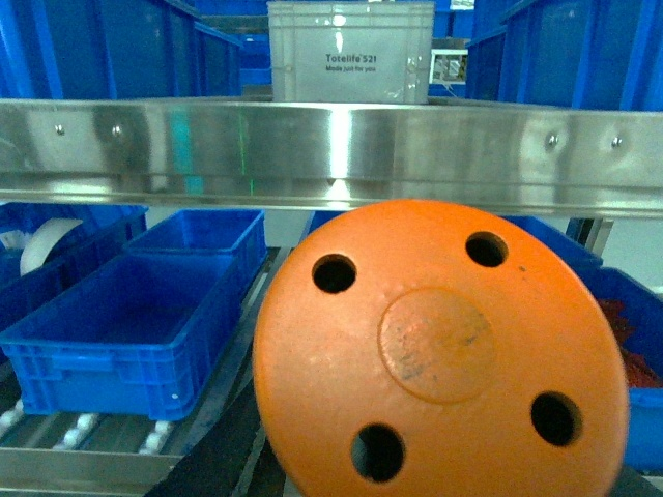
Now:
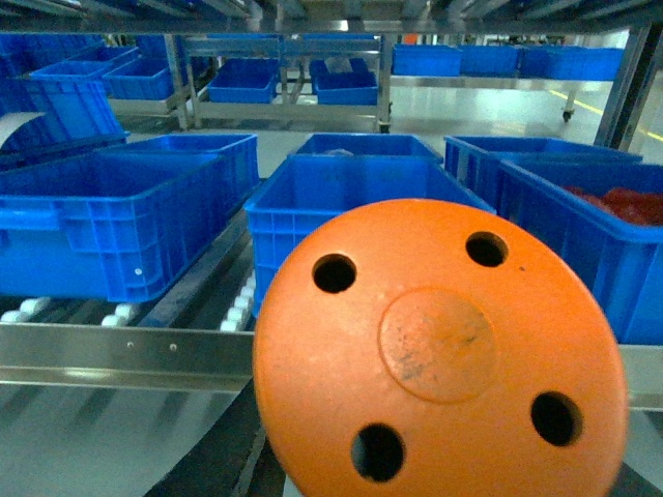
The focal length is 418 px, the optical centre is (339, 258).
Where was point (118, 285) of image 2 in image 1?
[158, 407]
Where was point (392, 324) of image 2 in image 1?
moved
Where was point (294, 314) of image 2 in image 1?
moved
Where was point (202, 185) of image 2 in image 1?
[221, 295]
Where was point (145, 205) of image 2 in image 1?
[181, 345]
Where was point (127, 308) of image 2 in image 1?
[165, 423]
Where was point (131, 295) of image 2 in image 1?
[168, 415]
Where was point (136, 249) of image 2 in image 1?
[173, 380]
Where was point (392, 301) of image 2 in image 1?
moved
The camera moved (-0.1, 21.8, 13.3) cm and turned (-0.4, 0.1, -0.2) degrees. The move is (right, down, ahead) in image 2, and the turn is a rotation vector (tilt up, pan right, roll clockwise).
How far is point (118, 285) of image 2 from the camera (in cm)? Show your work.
Same point in image 1: (158, 407)
Lens distortion: small
With the camera's turn undone = (158, 407) rotated by (0.4, -0.1, 0.2) degrees = (157, 403)
Disparity in y = 403 − 285 = 118 px
Pixels from centre = 403 − 258 = 145 px
Depth = (focal length × move down − pixels from centre × move ahead) ÷ disparity = (418 × 21.8 − 145 × 13.3) ÷ 118 = (9112.4 − 1928.5) ÷ 118 = 7183.9 ÷ 118 = 60.9 cm
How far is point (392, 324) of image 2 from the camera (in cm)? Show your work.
Same point in image 1: it moved, so can't triangulate
Depth ≈ 7.6 cm
